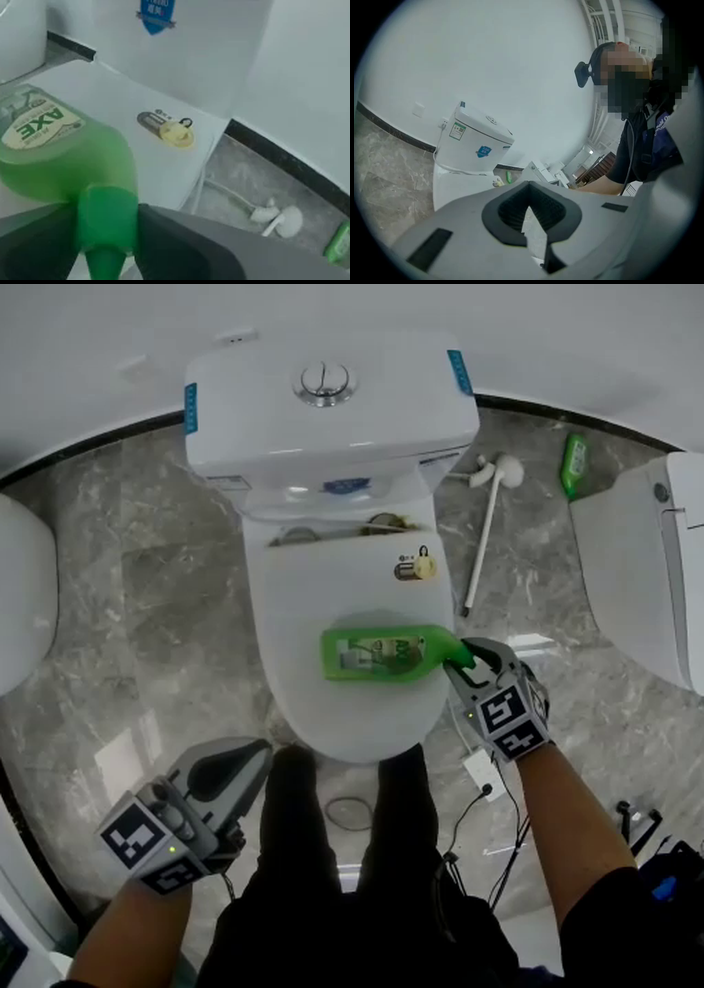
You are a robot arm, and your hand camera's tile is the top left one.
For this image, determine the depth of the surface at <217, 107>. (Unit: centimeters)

about 47.2 cm

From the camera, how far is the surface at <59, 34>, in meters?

about 1.387 m

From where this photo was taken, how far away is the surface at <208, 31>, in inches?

about 14.6 in

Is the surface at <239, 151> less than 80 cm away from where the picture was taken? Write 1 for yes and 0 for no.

0

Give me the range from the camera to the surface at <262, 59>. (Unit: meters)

about 0.890 m

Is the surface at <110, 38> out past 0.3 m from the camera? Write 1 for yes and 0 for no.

1

